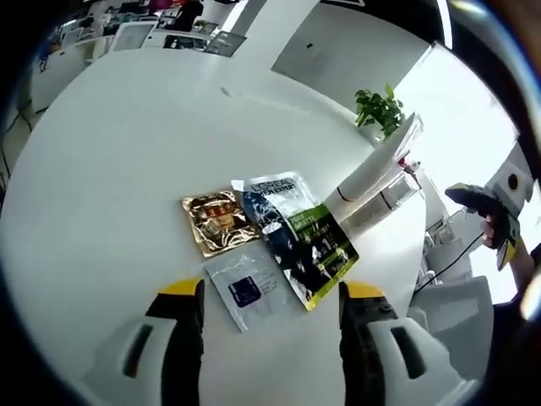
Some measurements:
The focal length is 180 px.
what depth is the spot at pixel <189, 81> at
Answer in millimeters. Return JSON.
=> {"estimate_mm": 319}
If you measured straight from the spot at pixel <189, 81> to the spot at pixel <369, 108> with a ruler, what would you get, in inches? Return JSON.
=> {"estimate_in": 35.9}
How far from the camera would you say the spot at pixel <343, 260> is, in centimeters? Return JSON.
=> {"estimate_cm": 20.6}
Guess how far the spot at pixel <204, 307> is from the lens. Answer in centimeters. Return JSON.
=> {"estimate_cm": 11.4}
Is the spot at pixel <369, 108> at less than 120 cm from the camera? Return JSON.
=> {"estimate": true}
